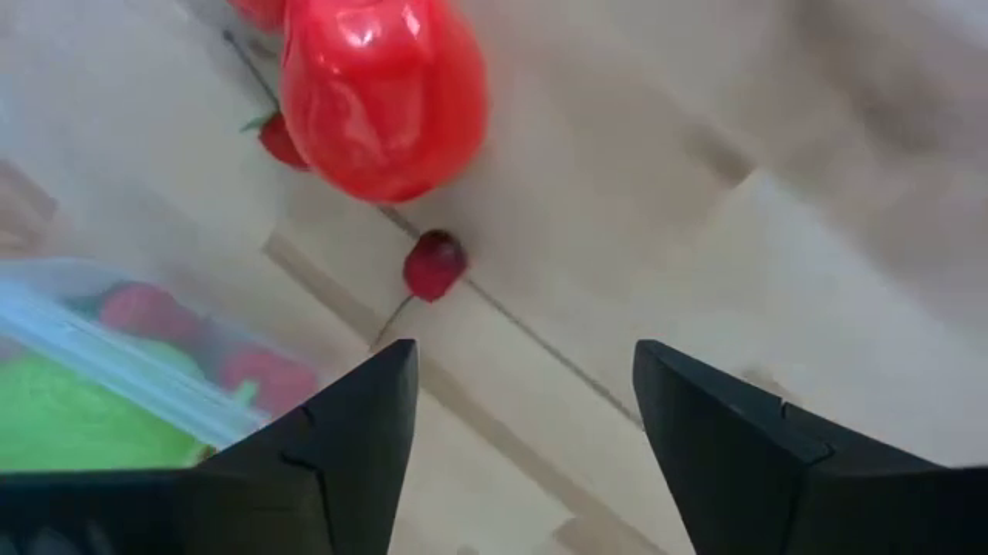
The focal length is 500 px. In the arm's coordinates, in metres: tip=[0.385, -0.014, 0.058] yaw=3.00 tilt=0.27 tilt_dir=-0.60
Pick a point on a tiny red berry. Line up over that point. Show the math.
Tiny red berry: at (434, 265)
Going straight down, the gripper lands at: (570, 287)
Gap right in the image ≈ -0.041 m
Gap up in the image ≈ 0.009 m
Image right, in the arm's axes = (cos(yaw), sin(yaw)) = (cos(3.00), sin(3.00)) = (-0.990, 0.141)
Image up, in the arm's axes = (-sin(yaw), cos(yaw)) = (-0.141, -0.990)
Move = gap right × image right + gap up × image up = -0.041 × (-0.990, 0.141) + 0.009 × (-0.141, -0.990) = (0.039, -0.015) m
New position = tip + move = (0.385, -0.014) + (0.039, -0.015) = (0.424, -0.029) m
Length of the move = √(0.039² + (-0.015)²) = 0.042 m
Lined up before the move (within 0.02 m)? 0.042 ≥ 0.02, so no
